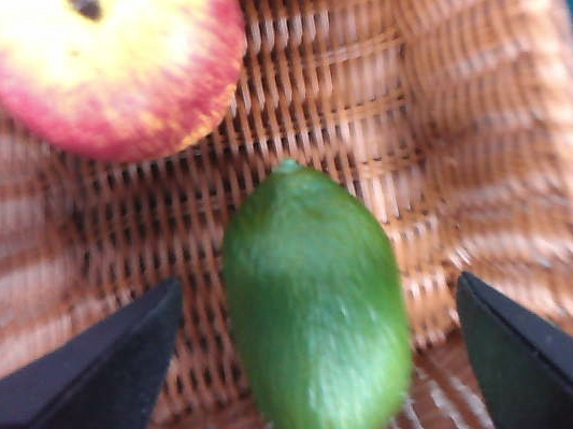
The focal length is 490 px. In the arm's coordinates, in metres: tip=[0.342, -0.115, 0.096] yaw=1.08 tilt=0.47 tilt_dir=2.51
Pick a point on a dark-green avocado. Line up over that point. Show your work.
Dark-green avocado: at (318, 316)
Spot straight below the gripper: (321, 283)
Offset right in the image ≈ -0.001 m
Offset up in the image ≈ -0.009 m
Image right, in the arm's axes = (cos(yaw), sin(yaw)) = (cos(1.08), sin(1.08)) = (0.471, 0.882)
Image up, in the arm's axes = (-sin(yaw), cos(yaw)) = (-0.882, 0.471)
Move = offset right × image right + offset up × image up = -0.001 × (0.471, 0.882) + (-0.009) × (-0.882, 0.471) = (0.007, -0.005) m
Goal = tip + move = (0.342, -0.115) + (0.007, -0.005) = (0.349, -0.120) m
Distance to move = √(0.007² + (-0.005)²) = 0.009 m
Lined up to begin with (within 0.02 m)? 0.009 < 0.02, so yes
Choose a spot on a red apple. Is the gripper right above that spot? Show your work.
Red apple: at (109, 41)
Spot straight below the gripper: (321, 283)
Offset right in the image ≈ -0.052 m
Offset up in the image ≈ 0.061 m
Image right, in the arm's axes = (cos(yaw), sin(yaw)) = (cos(1.08), sin(1.08)) = (0.471, 0.882)
Image up, in the arm's axes = (-sin(yaw), cos(yaw)) = (-0.882, 0.471)
Move = offset right × image right + offset up × image up = -0.052 × (0.471, 0.882) + 0.061 × (-0.882, 0.471) = (-0.078, -0.017) m
Goal = tip + move = (0.342, -0.115) + (-0.078, -0.017) = (0.264, -0.132) m
Distance to move = √((-0.078)² + (-0.017)²) = 0.080 m
Lined up (within 0.02 m)? 0.080 ≥ 0.02, so no
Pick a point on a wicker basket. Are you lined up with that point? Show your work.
Wicker basket: at (421, 80)
Spot straight below the gripper: (321, 283)
Offset right in the image ≈ 0.042 m
Offset up in the image ≈ 0.071 m
Image right, in the arm's axes = (cos(yaw), sin(yaw)) = (cos(1.08), sin(1.08)) = (0.471, 0.882)
Image up, in the arm's axes = (-sin(yaw), cos(yaw)) = (-0.882, 0.471)
Move = offset right × image right + offset up × image up = 0.042 × (0.471, 0.882) + 0.071 × (-0.882, 0.471) = (-0.043, 0.070) m
Goal = tip + move = (0.342, -0.115) + (-0.043, 0.070) = (0.299, -0.045) m
Distance to move = √((-0.043)² + 0.070²) = 0.082 m
Lined up (within 0.02 m)? 0.082 ≥ 0.02, so no
